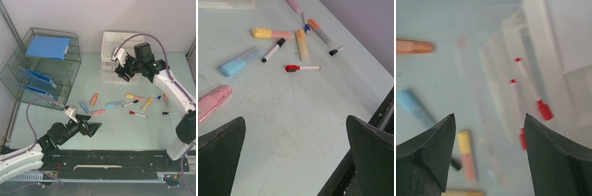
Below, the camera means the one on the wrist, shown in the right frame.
tool tip to the red-capped marker located at [530, 88], distance please
(Unit: mm) Roughly is fine. Spell it out.

one hundred thirty-two millimetres

